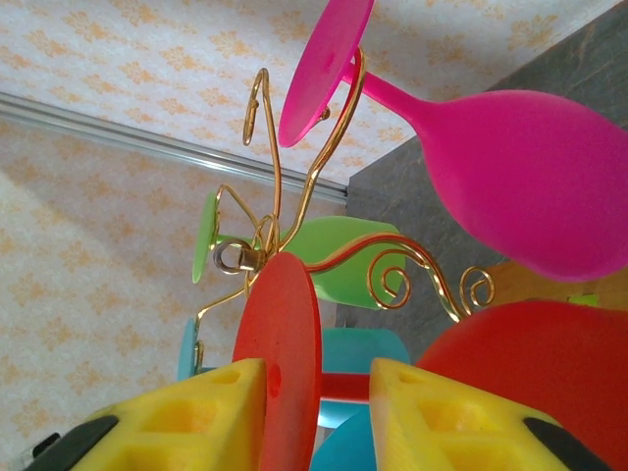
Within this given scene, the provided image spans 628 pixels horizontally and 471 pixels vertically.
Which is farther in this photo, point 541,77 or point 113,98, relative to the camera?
point 113,98

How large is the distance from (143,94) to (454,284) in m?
0.593

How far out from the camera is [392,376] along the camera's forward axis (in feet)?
0.259

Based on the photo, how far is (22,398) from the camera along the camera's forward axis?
2.152 ft

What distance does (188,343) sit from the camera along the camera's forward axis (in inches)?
11.10

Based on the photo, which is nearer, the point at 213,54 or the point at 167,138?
the point at 213,54

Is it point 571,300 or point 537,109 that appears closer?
point 537,109

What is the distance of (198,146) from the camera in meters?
0.826

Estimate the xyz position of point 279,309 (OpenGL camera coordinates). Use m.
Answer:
(-0.012, -0.023, -0.116)

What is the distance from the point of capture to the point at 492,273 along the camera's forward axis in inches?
17.43

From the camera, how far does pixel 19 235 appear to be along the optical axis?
2.281 ft

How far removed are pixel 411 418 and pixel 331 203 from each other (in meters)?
0.907

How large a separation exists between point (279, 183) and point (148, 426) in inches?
6.83

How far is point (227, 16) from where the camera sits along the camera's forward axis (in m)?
0.470

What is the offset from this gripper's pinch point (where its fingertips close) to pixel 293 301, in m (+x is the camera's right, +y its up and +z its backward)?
(-0.007, 0.016, -0.013)

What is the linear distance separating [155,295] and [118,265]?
93mm

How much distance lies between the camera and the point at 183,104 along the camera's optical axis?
2.218ft

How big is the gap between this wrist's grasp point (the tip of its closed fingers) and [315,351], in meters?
0.011

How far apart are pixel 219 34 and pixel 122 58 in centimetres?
17.6

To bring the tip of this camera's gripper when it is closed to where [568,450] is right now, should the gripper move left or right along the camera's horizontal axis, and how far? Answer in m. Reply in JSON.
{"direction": "right", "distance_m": 0.037}

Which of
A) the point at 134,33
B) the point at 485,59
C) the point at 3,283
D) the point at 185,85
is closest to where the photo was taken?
the point at 485,59

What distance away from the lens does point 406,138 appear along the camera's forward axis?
0.704 metres

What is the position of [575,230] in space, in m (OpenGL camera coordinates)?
(0.115, 0.001, -0.170)

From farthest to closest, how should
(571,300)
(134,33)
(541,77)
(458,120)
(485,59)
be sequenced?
(134,33)
(485,59)
(541,77)
(571,300)
(458,120)

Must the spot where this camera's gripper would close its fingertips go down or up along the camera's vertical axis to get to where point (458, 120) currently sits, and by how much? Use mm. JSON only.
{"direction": "up", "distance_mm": 84}

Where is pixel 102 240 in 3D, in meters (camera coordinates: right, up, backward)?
(-0.423, -0.017, -0.748)

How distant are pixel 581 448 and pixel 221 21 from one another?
54.3cm
